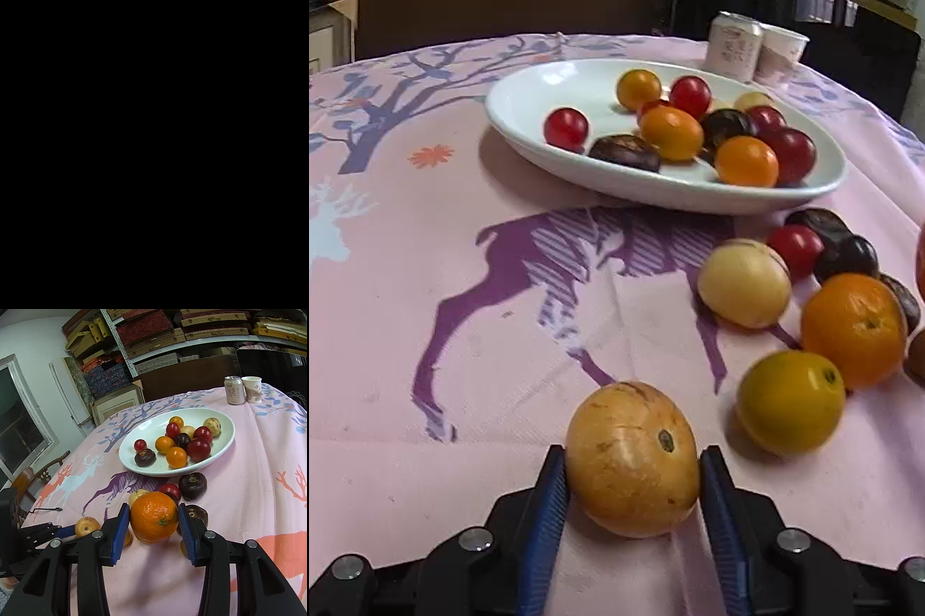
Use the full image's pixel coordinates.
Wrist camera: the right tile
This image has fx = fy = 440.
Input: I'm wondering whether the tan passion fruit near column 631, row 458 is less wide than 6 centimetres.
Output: Yes.
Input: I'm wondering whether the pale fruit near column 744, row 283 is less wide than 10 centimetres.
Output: Yes.
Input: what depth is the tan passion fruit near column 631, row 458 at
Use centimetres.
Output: Depth: 10.6 centimetres.
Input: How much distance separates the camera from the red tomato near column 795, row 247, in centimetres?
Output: About 19.9 centimetres.
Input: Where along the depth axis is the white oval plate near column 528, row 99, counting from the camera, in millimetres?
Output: Roughly 279 millimetres.
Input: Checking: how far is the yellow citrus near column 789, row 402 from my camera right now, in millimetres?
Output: Roughly 129 millimetres from the viewpoint.
